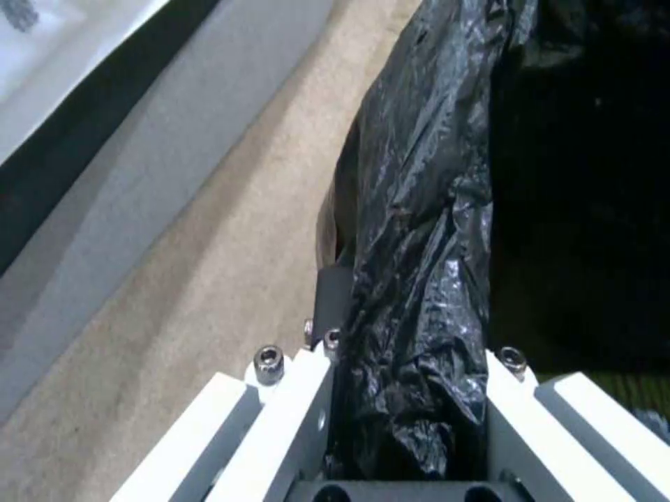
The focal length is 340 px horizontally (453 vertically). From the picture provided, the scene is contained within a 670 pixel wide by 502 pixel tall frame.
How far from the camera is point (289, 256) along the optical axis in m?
0.52

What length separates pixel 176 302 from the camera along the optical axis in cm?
48.6

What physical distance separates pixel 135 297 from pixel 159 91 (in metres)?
0.22

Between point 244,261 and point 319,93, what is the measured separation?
29.9cm

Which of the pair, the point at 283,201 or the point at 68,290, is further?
the point at 283,201

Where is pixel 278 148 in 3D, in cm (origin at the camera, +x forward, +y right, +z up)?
(60.3, -10.5, 13.8)

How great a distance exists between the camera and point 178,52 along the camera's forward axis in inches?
16.42

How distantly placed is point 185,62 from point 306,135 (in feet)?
0.75

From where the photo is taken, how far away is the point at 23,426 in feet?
1.37

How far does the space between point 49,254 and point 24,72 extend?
234mm

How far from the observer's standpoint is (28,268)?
0.36 m

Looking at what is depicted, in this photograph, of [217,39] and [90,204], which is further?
[217,39]

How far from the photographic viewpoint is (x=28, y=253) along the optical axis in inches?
14.12

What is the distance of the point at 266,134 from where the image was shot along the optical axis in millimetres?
615

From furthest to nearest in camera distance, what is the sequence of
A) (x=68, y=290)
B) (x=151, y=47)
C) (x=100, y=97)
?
(x=68, y=290) > (x=151, y=47) > (x=100, y=97)

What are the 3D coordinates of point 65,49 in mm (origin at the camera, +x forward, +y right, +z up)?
(223, -180, 101)

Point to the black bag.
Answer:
(419, 265)

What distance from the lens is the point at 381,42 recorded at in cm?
72.7
